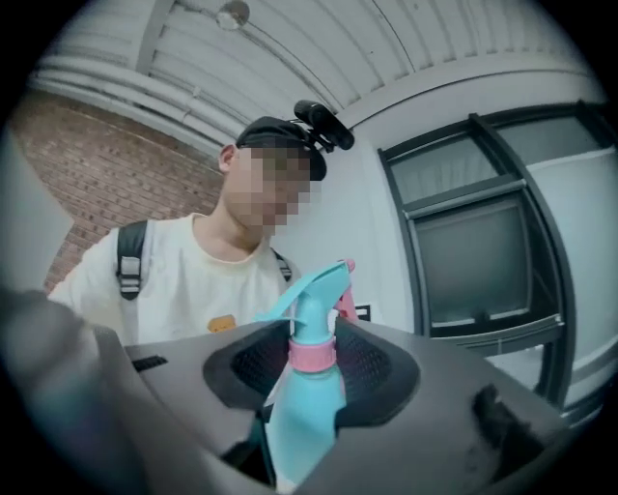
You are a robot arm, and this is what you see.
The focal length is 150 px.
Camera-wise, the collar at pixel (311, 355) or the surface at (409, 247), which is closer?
The collar at pixel (311, 355).
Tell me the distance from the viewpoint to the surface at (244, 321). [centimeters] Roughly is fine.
21 centimeters.
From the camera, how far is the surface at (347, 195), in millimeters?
982 millimeters.
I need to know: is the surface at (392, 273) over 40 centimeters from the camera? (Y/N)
Y.
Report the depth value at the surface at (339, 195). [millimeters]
1034 millimeters.
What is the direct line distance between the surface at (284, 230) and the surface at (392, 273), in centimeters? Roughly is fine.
106 centimeters.
